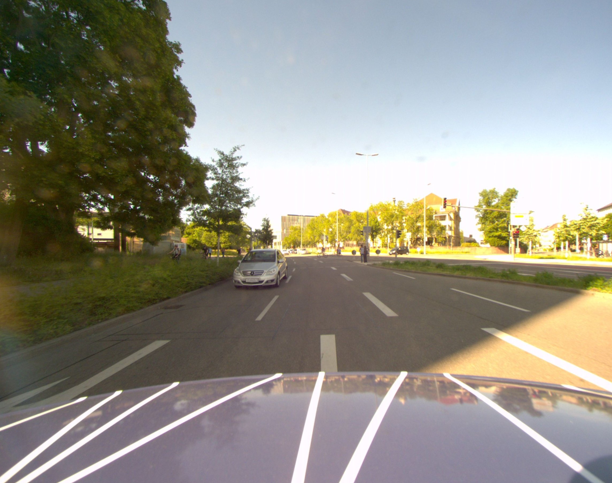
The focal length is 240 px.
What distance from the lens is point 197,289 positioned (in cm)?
939

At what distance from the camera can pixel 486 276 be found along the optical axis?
1085 centimetres

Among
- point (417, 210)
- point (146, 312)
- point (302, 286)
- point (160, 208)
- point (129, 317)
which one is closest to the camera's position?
point (129, 317)

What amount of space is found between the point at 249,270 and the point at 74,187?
28.7 feet

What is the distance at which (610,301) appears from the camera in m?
5.74

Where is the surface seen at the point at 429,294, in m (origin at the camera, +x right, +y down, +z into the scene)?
(4.14, 1.78, 7.77)

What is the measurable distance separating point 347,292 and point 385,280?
340 cm

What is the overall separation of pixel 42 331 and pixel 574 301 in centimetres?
1205

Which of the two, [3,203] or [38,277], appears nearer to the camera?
[38,277]

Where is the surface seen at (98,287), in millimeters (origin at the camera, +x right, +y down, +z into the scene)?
(-5286, 1191, 6601)

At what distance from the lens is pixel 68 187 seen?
11.3 metres

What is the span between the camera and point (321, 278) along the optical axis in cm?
1327

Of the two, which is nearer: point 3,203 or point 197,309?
point 197,309

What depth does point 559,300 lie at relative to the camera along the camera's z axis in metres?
6.28

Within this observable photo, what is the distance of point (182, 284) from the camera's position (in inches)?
352

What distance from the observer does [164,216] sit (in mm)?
16868

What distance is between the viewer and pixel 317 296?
8.36m

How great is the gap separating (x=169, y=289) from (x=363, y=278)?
27.7 ft

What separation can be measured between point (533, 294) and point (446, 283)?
2870 millimetres

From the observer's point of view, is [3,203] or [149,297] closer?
[149,297]

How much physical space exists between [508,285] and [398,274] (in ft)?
17.3

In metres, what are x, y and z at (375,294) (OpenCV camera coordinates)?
(2.45, 1.85, 8.28)

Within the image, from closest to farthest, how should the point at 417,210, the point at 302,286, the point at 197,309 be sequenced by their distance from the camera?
the point at 197,309 < the point at 302,286 < the point at 417,210
